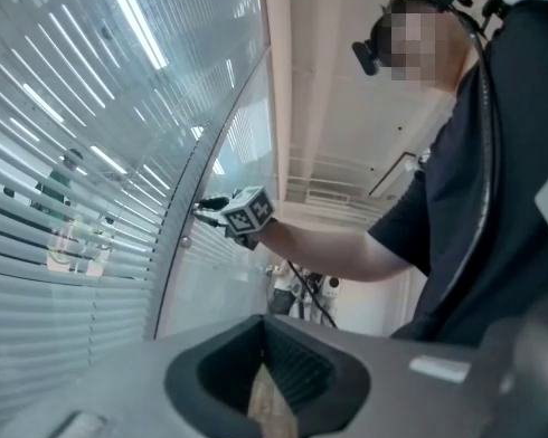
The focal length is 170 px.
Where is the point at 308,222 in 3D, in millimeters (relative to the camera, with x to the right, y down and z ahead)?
(816, 89, 4034)

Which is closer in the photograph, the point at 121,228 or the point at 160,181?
the point at 121,228

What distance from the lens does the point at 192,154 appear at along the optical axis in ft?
1.367

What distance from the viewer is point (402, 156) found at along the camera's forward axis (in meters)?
2.068

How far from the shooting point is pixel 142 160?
0.262 metres

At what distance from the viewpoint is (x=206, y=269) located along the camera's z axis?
585 millimetres

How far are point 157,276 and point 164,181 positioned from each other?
22.4cm

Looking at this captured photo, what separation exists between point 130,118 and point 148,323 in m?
0.434

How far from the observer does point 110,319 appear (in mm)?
193

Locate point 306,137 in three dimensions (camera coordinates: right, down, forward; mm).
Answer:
(626, -1496, 3000)

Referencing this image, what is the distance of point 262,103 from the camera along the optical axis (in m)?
1.071

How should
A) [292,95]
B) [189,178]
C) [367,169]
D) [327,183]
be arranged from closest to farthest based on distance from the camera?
1. [189,178]
2. [292,95]
3. [367,169]
4. [327,183]

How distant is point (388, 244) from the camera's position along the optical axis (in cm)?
32.5

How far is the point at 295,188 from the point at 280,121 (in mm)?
2786

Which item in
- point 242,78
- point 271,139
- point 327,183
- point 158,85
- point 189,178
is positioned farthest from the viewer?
point 327,183

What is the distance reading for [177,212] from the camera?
38.1cm

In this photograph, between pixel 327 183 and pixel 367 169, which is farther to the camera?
pixel 327 183

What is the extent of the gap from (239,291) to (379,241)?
1.051m

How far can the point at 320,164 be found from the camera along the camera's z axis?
11.646ft

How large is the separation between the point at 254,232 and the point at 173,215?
0.671 feet

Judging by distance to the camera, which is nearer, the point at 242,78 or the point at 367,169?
the point at 242,78

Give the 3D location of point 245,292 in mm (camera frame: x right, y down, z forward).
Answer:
(-233, 622, 1334)

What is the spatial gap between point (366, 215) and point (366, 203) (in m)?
0.293
